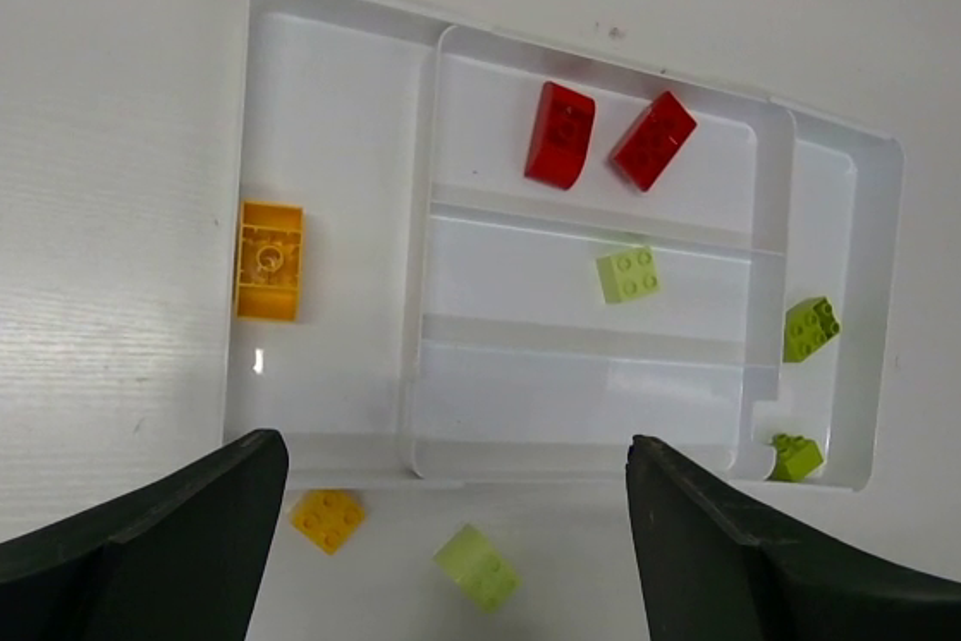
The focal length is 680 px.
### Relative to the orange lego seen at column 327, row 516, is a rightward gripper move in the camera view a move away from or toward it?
away from

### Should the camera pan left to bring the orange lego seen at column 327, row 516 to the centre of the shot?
yes

